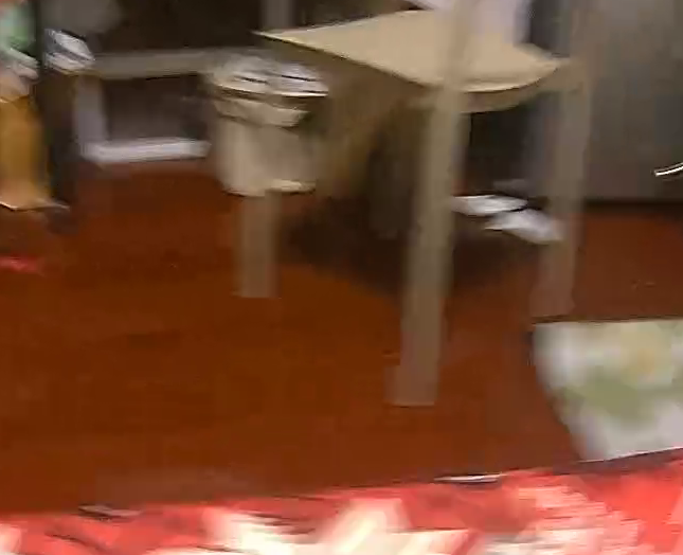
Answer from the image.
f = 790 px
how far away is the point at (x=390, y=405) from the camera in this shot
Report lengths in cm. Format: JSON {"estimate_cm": 103.3}
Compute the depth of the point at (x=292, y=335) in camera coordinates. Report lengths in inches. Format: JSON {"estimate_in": 44.7}
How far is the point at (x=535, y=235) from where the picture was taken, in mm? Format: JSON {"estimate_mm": 1436}
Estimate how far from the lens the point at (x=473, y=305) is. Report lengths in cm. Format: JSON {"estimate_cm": 123.8}
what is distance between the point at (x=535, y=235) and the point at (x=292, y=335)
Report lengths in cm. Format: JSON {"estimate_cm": 54.9}
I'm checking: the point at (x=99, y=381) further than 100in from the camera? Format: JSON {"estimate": false}
